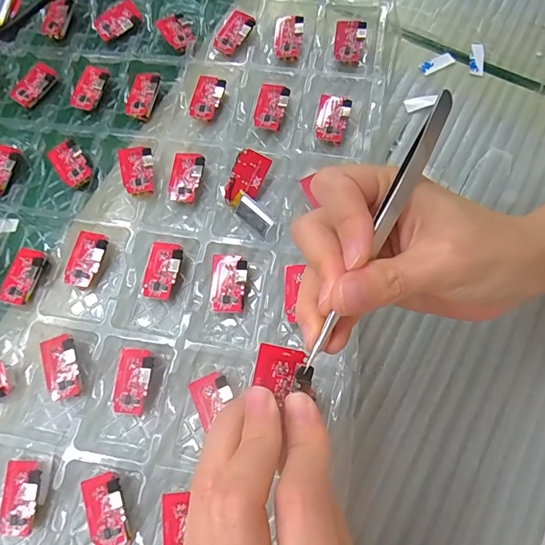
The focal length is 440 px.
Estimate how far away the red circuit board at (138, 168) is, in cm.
29.5
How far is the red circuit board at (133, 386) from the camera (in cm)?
24.8
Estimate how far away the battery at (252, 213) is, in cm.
28.0
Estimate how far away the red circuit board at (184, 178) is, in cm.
29.1
